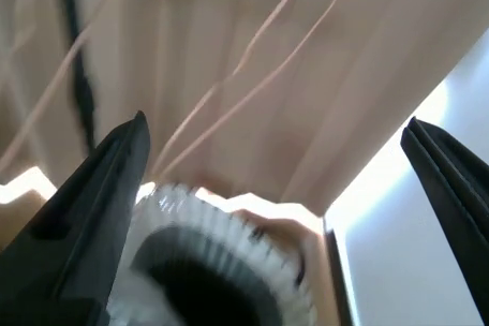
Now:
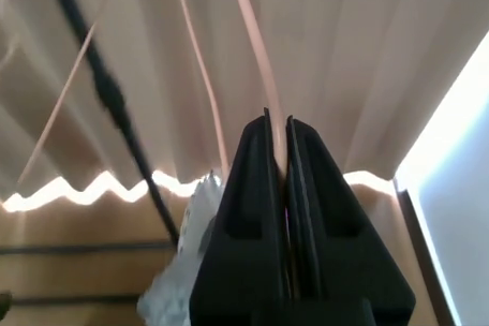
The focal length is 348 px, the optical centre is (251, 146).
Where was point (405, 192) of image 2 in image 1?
[332, 232]
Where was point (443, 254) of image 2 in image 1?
[357, 294]
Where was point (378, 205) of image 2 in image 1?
[305, 241]
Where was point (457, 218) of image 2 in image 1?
[374, 262]
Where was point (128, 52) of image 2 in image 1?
[94, 53]
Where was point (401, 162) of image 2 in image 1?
[332, 203]
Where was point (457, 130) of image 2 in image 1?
[385, 183]
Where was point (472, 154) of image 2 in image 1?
[395, 207]
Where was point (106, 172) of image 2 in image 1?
[36, 169]
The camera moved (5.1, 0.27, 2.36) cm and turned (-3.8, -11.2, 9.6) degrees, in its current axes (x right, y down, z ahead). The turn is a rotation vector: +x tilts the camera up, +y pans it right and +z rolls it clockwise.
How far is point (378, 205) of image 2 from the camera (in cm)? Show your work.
In image 1: (305, 241)
Lens distortion: small
Without the rotation = (305, 241) rotated by (3.8, 11.2, -9.6) degrees = (390, 205)
Shift in x = 390 - 378 = 12 px
Pixels from centre = 390 - 251 = 139 px
Depth = (focal length * move right - pixels from centre * move ahead) / shift = (348 * 5.1 - 139 * 2.36) / 12 = (1774.8 - 328.04) / 12 = 1446.76 / 12 = 120.6 cm
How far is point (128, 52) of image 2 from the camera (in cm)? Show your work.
In image 1: (94, 53)
Lens distortion: small
Without the rotation = (94, 53) rotated by (3.8, 11.2, -9.6) degrees = (154, 56)
Shift in x = 154 - 128 = 26 px
Pixels from centre = 154 - 251 = -97 px
Depth = (focal length * move right - pixels from centre * move ahead) / shift = (348 * 5.1 - (-97) * 2.36) / 26 = (1774.8 - (-228.92)) / 26 = 2003.72 / 26 = 77.1 cm
